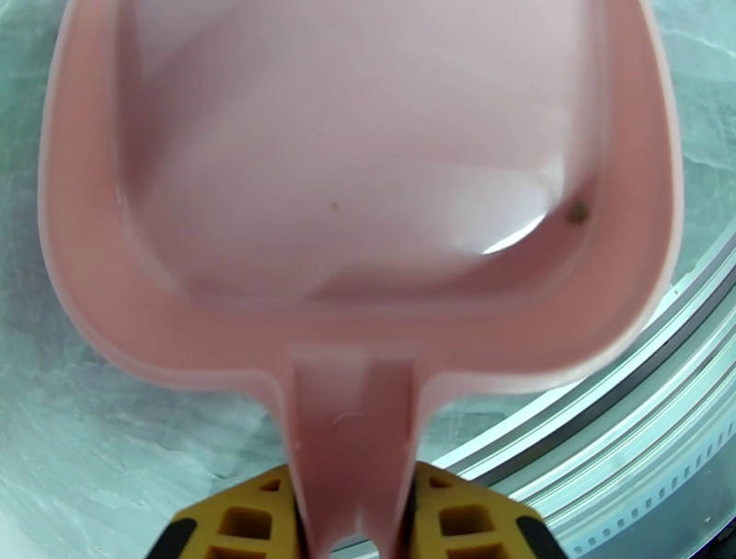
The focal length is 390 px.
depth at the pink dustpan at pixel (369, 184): 0.09 meters
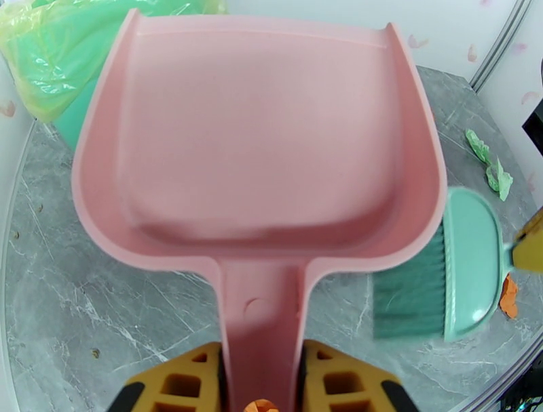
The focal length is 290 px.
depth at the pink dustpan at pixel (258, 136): 0.11 meters
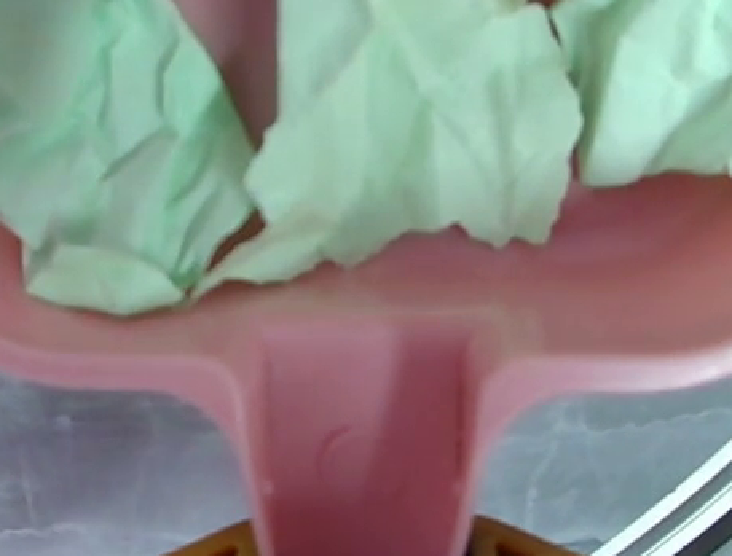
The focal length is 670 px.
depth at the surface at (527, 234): 0.09 meters
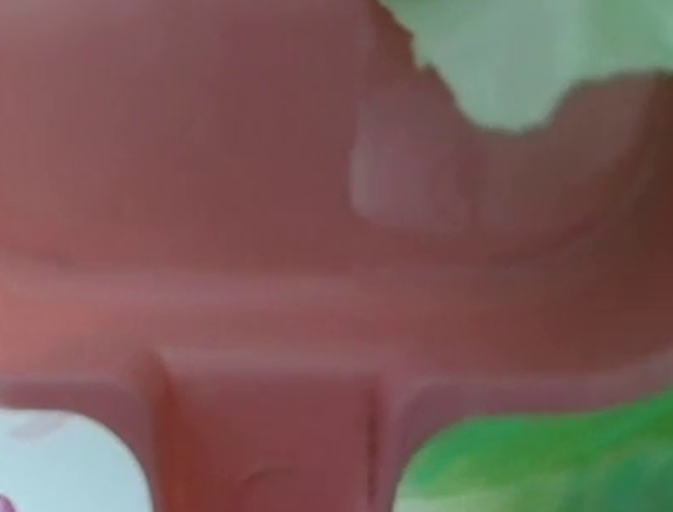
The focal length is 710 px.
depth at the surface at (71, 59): 0.09 meters
